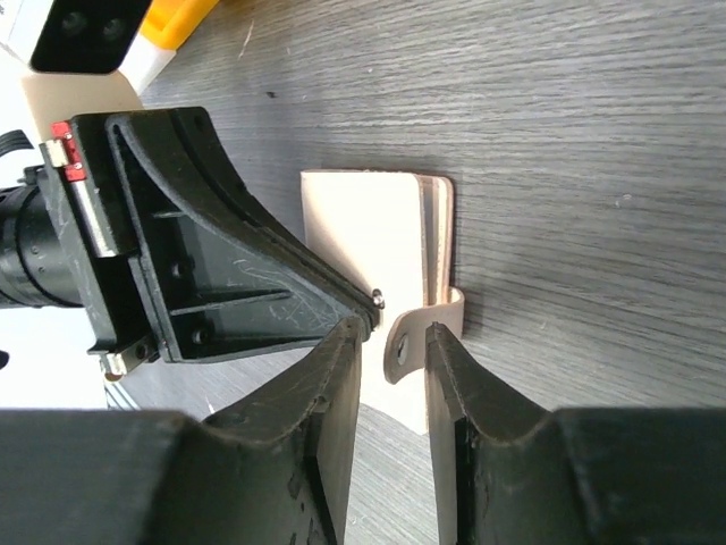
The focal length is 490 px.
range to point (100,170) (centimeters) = 18.0
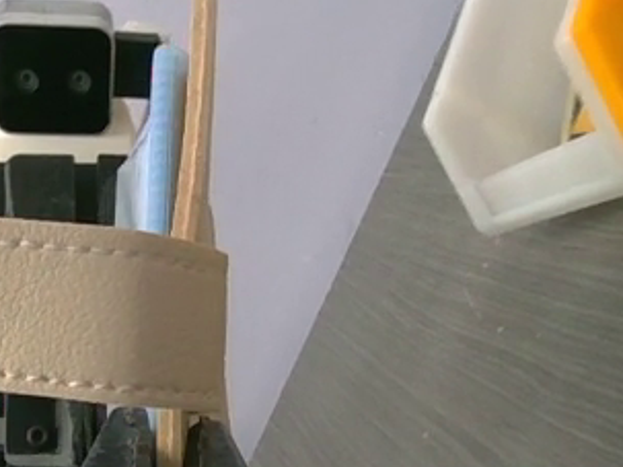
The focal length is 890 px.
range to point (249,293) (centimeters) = 81.1
